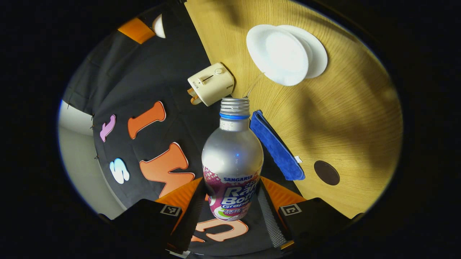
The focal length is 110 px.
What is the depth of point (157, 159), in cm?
47.8
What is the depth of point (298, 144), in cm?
25.5
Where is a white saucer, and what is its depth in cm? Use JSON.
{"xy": [281, 65], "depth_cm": 10.0}
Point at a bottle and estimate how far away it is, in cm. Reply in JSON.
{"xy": [232, 155], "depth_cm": 8.7}
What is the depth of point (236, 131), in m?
0.09
